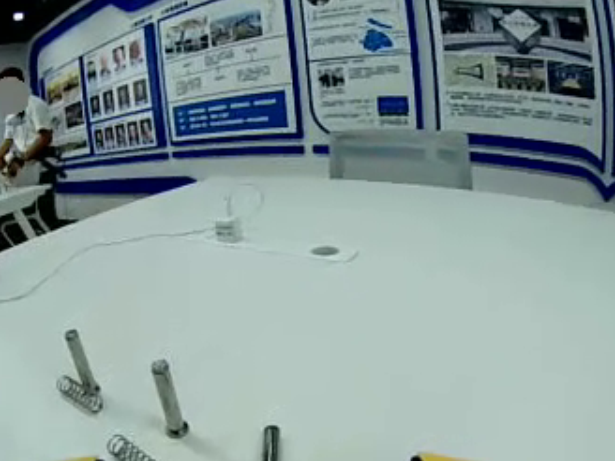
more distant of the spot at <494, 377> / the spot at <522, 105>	The spot at <522, 105>.
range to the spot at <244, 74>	249.1 cm.
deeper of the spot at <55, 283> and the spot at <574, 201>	The spot at <574, 201>.
